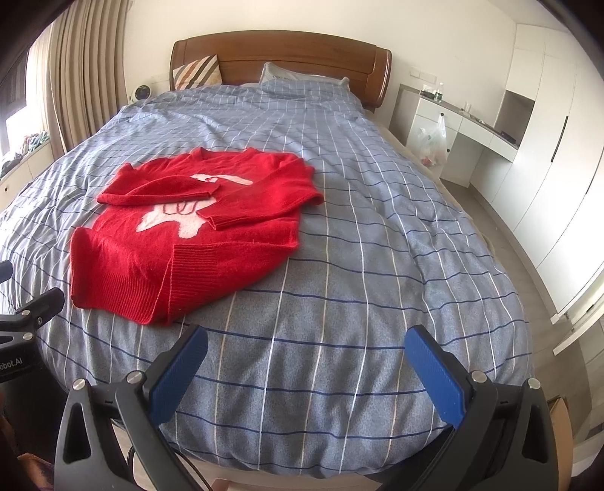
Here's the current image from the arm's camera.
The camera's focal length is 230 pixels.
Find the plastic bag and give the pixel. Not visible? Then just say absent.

(x=433, y=139)

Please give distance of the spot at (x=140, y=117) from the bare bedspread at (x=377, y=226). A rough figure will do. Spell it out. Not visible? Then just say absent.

One hundred twenty-two centimetres

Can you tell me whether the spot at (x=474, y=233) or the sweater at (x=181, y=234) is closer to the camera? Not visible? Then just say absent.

The sweater at (x=181, y=234)

